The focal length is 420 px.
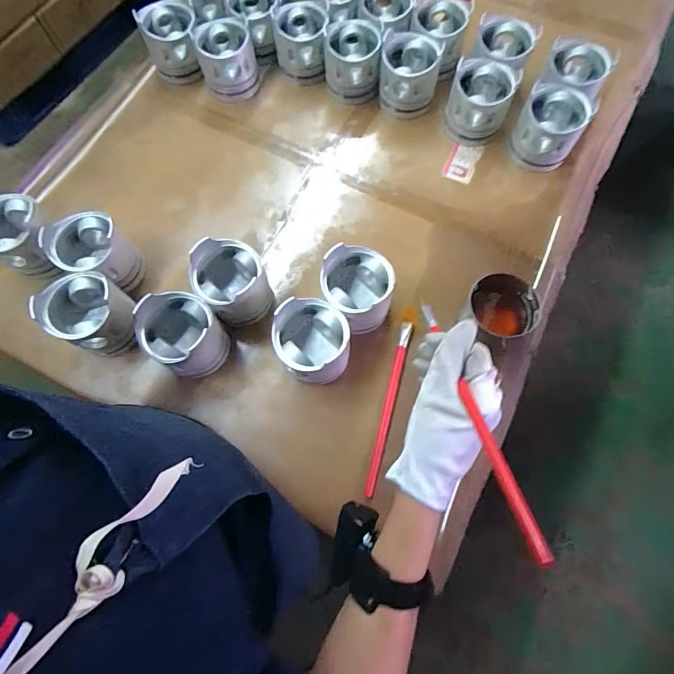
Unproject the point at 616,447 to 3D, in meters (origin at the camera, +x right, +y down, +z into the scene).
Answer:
(1.071, 0.422, 1.595)

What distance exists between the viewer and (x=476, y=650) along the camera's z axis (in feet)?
4.85

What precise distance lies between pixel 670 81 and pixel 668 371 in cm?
137.4

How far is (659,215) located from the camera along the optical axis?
171.2cm

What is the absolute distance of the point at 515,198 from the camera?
0.75 metres

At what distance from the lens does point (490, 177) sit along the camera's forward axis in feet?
2.54

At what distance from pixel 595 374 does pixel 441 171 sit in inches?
48.22

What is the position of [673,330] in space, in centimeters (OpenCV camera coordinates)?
(118.4, -2.3, 146.5)

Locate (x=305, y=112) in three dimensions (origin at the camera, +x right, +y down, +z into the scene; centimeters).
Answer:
(-6.3, -44.9, 83.4)

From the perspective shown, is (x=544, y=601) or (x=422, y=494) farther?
(x=544, y=601)

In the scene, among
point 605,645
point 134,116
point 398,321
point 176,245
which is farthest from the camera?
point 605,645

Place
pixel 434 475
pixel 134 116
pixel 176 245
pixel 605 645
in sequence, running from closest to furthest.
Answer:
pixel 434 475 < pixel 176 245 < pixel 134 116 < pixel 605 645

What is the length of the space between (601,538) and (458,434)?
1.61m

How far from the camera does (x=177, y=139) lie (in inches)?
32.16

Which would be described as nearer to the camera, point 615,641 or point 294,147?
point 294,147

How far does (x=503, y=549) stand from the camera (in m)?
1.52

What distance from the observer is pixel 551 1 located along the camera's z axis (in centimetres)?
93.3

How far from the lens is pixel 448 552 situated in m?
0.56

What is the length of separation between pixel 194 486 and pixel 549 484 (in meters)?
1.73

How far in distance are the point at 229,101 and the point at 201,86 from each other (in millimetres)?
69

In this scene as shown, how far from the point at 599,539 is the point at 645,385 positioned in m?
0.59

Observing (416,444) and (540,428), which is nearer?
(416,444)

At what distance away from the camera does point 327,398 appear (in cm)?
65.1
